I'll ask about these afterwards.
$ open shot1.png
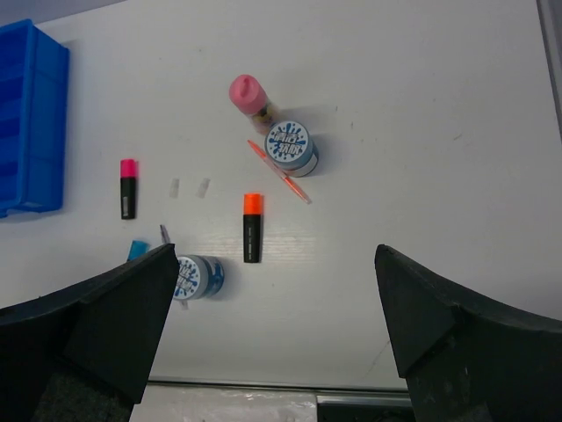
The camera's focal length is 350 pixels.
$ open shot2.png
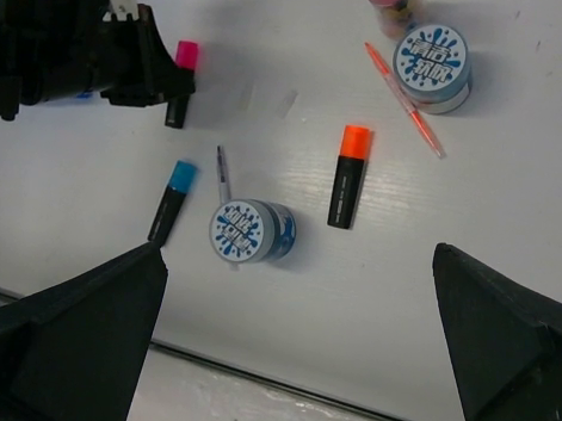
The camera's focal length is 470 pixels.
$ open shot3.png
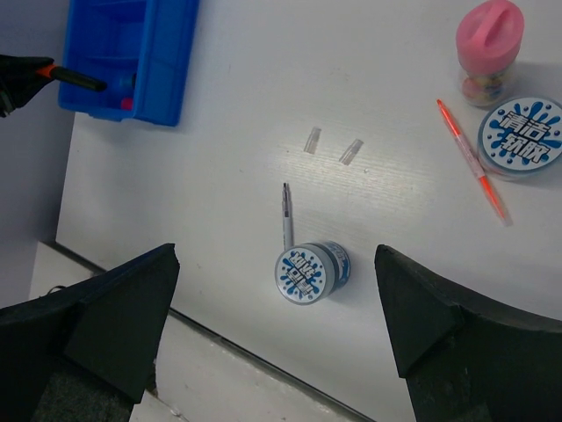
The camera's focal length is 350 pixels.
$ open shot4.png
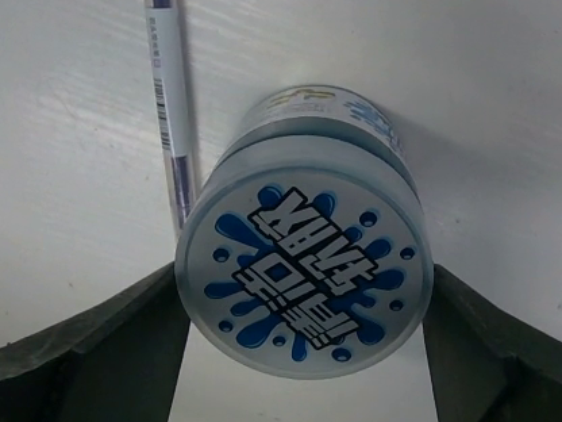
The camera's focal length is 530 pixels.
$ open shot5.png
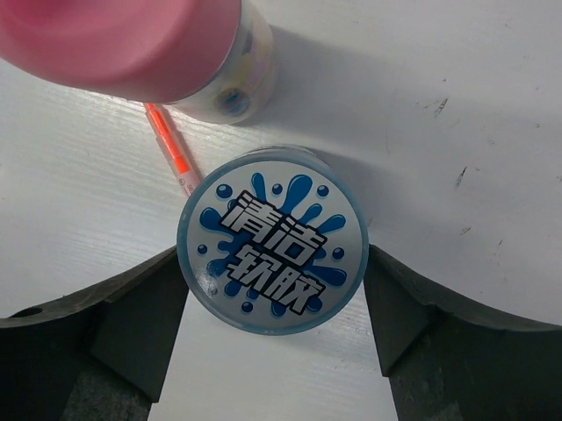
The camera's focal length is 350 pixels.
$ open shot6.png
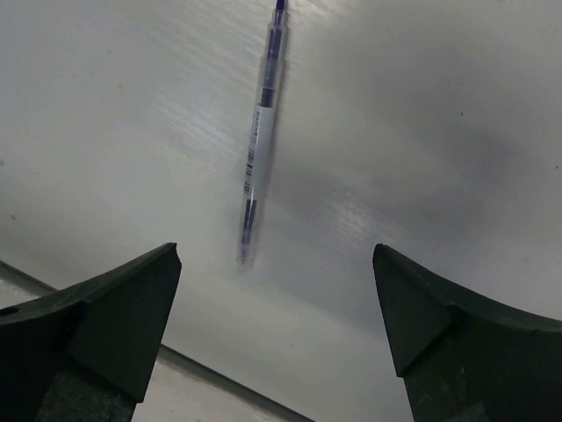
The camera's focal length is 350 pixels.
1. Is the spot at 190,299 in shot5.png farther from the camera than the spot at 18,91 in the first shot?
no
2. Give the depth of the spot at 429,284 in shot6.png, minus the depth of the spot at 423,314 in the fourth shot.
-1.3 inches
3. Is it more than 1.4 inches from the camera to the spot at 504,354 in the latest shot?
yes
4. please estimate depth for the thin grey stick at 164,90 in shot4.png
7.1 inches
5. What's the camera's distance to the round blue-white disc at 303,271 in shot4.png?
5.0 inches
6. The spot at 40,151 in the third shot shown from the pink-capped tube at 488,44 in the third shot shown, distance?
30.8 inches
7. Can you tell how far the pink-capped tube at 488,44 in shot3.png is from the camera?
9.2 inches
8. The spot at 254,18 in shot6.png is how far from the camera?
5.9 inches
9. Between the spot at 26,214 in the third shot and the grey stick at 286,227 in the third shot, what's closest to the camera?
the grey stick at 286,227 in the third shot
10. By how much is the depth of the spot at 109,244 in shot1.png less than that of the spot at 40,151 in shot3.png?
3.6 inches
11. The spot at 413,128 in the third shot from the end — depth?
7.1 inches
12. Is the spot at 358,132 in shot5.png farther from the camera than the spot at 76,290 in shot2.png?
yes
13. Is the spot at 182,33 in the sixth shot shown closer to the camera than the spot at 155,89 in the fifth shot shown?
no
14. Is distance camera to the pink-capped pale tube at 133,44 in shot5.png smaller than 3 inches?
yes
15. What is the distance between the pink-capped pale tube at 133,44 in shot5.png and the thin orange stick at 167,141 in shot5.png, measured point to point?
5.0 inches
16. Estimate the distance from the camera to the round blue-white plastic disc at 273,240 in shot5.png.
4.4 inches
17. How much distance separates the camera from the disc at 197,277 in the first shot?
18.5 inches
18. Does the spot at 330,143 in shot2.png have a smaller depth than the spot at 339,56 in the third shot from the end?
no
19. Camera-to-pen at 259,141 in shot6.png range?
6.8 inches
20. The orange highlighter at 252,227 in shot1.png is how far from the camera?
20.5 inches
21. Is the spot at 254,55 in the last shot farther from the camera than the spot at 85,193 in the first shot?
no
